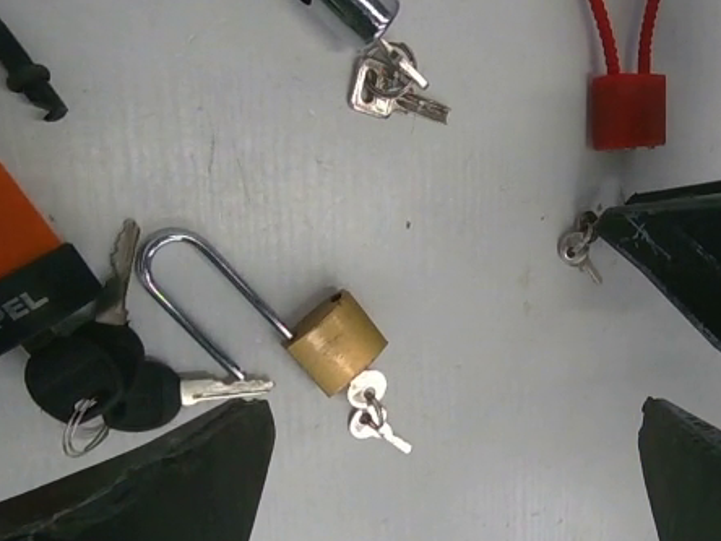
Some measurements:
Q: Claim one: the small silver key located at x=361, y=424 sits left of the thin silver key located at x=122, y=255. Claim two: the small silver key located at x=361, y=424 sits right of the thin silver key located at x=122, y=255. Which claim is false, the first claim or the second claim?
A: the first claim
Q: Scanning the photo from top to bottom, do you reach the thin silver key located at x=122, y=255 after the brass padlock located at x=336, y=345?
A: no
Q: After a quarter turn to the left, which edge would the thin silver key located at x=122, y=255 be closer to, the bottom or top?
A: bottom
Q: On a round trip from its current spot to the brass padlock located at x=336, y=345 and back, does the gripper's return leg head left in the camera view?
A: no
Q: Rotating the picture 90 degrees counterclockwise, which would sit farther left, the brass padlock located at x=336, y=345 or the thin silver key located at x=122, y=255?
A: the thin silver key
